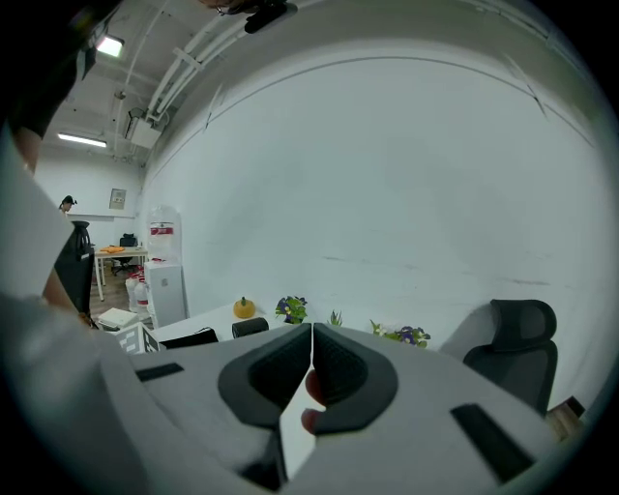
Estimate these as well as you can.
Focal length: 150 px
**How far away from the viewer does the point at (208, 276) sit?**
86.4 cm

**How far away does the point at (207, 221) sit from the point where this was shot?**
87.6 cm

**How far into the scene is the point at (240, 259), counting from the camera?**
71.9 cm

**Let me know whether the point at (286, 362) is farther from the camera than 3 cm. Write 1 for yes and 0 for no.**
1

